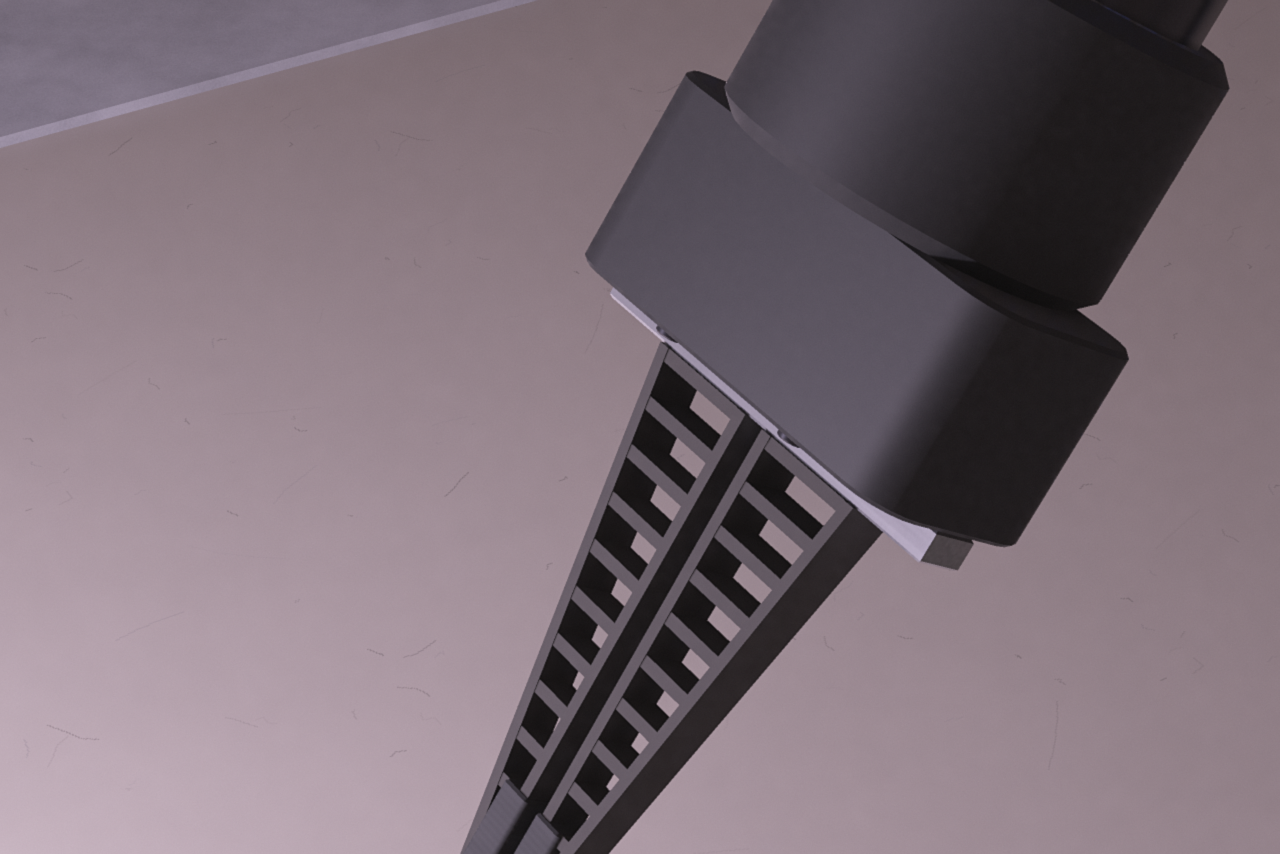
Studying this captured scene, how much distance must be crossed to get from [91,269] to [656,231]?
0.851 metres

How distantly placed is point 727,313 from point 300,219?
886 millimetres

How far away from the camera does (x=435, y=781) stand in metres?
1.089

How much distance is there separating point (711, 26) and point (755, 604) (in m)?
1.030

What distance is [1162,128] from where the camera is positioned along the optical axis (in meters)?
0.496

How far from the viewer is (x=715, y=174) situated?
527 millimetres

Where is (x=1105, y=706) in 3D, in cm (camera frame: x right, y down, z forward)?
(16.3, 9.8, 112.8)

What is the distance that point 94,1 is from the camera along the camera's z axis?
1539mm

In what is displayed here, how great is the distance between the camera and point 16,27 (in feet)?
4.975

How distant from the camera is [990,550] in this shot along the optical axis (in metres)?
1.201

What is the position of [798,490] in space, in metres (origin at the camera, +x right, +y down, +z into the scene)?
(0.061, 0.024, 1.230)

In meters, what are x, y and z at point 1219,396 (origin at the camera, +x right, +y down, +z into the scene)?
(0.232, -0.012, 1.288)

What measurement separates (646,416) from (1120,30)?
113 millimetres

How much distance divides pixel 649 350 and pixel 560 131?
183 millimetres

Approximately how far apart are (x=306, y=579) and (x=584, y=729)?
0.637m

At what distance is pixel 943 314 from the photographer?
49.0 centimetres

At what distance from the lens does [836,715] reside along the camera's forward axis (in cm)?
112.1

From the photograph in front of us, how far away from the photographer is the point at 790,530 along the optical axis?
52.3 cm
